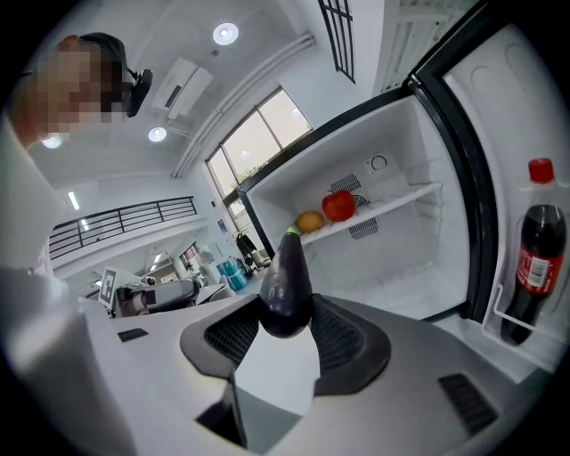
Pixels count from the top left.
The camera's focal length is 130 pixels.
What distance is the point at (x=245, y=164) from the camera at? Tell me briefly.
The depth of the point at (x=245, y=164) is 3.538m.

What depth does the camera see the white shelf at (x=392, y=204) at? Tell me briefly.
Measured from the camera, the white shelf at (x=392, y=204) is 0.208m away.

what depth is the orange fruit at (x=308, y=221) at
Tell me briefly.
The distance between the lens and the orange fruit at (x=308, y=221) is 0.347m.

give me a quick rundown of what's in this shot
A gripper is holding a dark purple eggplant in front of an open fridge. Inside the fridge are a red round item and a yellowish-brown one on a shelf, and a bottle of dark soda with a red cap sits in the door. Behind it is a bright indoor space with a black railing, large windows and round ceiling lights.

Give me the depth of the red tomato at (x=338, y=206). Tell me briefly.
The red tomato at (x=338, y=206) sits 0.284m from the camera.

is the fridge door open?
Yes, the fridge door is open.

